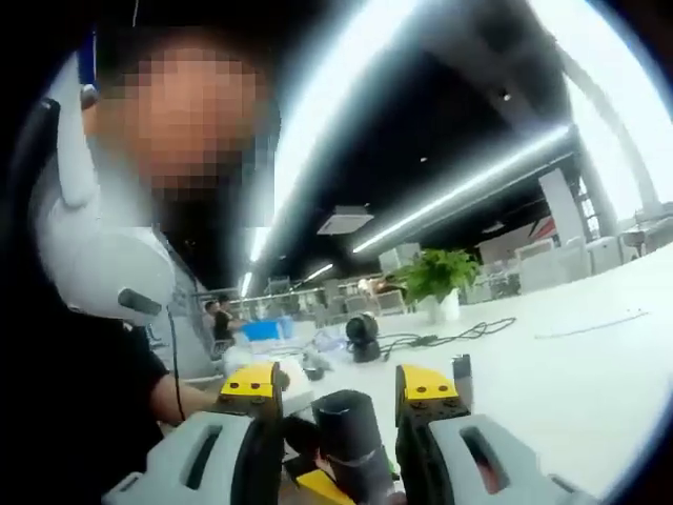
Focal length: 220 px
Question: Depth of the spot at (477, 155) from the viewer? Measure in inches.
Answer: 110.0 inches

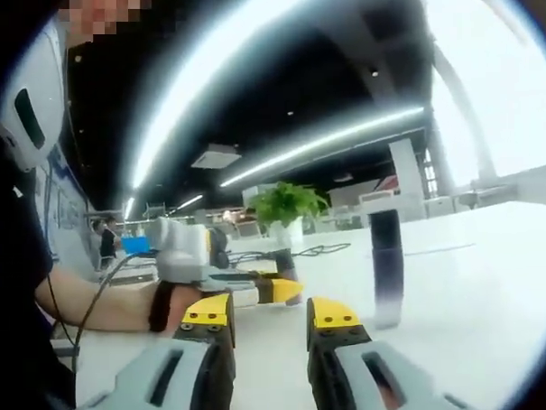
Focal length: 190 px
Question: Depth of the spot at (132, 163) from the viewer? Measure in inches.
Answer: 128.3 inches

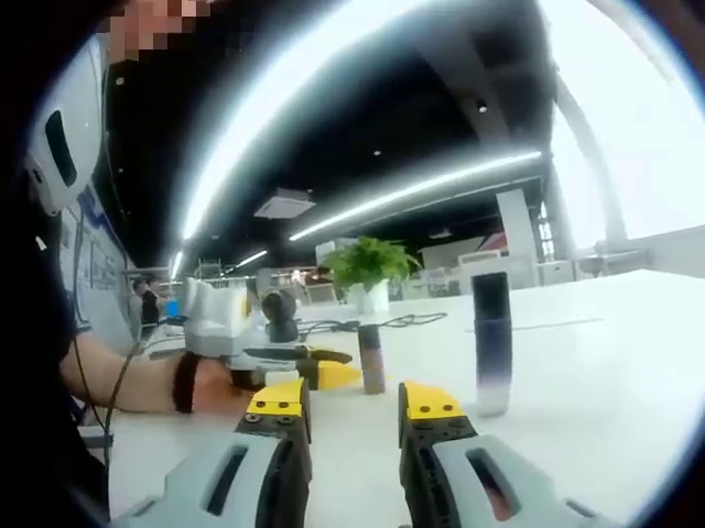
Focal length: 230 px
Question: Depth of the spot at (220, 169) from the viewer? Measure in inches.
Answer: 99.3 inches

